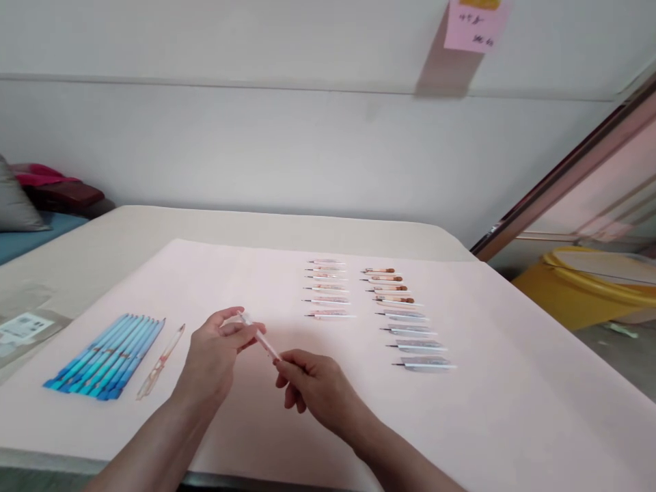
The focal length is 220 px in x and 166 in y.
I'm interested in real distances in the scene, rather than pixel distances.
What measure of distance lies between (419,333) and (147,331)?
0.515 m

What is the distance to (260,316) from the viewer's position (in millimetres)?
422

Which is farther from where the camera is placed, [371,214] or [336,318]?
[371,214]

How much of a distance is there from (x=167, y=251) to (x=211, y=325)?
410 millimetres

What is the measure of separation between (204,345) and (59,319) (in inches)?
15.28

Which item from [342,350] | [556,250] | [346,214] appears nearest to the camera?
[342,350]

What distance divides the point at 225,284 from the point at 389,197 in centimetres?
70.5

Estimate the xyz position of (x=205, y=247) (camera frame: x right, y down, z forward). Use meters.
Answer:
(-0.348, 0.004, 0.561)

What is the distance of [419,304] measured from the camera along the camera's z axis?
21.09 inches

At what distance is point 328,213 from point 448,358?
0.639m

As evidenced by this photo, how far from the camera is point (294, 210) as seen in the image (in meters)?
0.832

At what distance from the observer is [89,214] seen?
63.7 cm

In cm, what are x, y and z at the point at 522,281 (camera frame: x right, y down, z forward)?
(80.9, 20.6, 113.6)

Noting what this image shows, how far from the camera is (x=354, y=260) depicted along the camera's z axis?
25.23 inches

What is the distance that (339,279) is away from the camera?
55.9cm

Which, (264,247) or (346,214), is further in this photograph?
(346,214)

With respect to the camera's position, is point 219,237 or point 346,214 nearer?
point 219,237

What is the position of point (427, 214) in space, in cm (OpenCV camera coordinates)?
(37.7, -16.9, 96.5)

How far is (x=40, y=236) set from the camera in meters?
0.489

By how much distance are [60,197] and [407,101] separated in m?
1.140

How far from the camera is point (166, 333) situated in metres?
0.341

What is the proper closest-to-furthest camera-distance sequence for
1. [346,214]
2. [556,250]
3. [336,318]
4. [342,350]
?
[342,350], [336,318], [346,214], [556,250]

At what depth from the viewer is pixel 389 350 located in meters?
0.421
